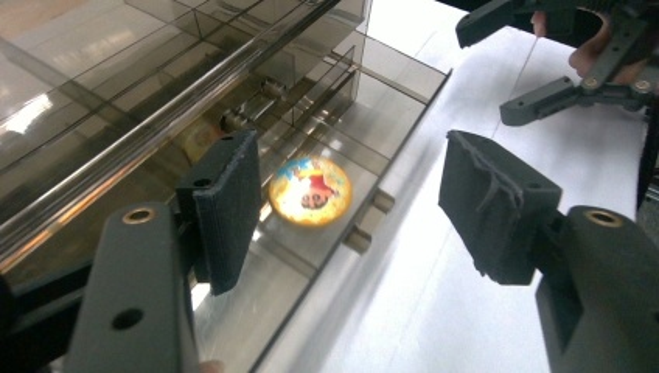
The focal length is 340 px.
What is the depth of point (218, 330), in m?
0.18
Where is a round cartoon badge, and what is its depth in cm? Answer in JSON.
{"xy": [310, 184], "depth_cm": 18.0}
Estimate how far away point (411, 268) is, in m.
0.20
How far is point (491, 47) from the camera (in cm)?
33.7
